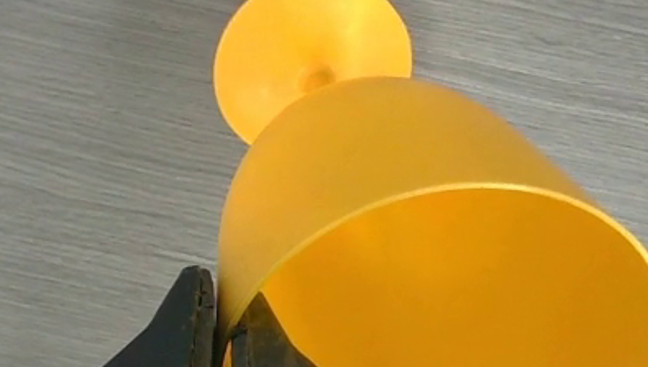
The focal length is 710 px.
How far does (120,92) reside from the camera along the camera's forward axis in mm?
313

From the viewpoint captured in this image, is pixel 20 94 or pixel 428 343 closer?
pixel 428 343

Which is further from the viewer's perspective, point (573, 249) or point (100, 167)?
point (100, 167)

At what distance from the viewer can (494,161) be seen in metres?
0.121

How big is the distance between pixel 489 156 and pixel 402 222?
68 millimetres

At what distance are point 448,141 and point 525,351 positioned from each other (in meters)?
0.060

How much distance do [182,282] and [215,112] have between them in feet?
0.615

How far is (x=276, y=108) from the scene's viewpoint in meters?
0.266

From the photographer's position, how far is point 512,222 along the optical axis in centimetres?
16.9

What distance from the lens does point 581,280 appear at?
0.498ft

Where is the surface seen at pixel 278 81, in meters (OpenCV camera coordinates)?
(-0.018, -0.038, 0.263)

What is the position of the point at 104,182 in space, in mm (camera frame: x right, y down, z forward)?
(-102, 0, 319)

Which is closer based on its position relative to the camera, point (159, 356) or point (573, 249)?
point (159, 356)

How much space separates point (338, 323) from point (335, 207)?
7.2 cm

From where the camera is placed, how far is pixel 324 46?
0.260 meters

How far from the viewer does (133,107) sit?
12.37 inches

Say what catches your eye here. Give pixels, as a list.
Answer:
- glass wall [435, 243]

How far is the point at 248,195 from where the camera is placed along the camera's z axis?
0.135 meters
